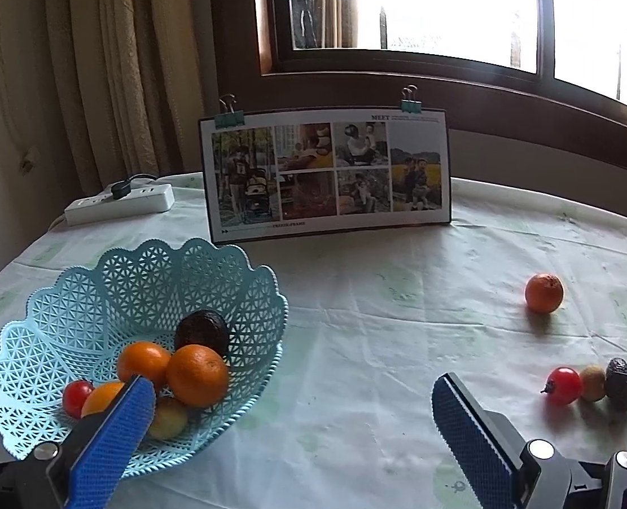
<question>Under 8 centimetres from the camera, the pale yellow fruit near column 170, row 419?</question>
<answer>Nope</answer>
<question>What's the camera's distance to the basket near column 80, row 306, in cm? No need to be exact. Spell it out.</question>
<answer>Twenty-four centimetres</answer>
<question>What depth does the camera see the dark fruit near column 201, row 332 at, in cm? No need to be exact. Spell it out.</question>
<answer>Twenty-two centimetres</answer>
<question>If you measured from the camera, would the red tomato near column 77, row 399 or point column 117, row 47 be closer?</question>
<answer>The red tomato near column 77, row 399</answer>
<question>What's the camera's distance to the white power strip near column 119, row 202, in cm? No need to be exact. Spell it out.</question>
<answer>Forty-six centimetres</answer>
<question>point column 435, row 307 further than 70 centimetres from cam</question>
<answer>Nope</answer>
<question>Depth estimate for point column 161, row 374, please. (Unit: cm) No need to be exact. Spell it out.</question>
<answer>Nineteen centimetres</answer>
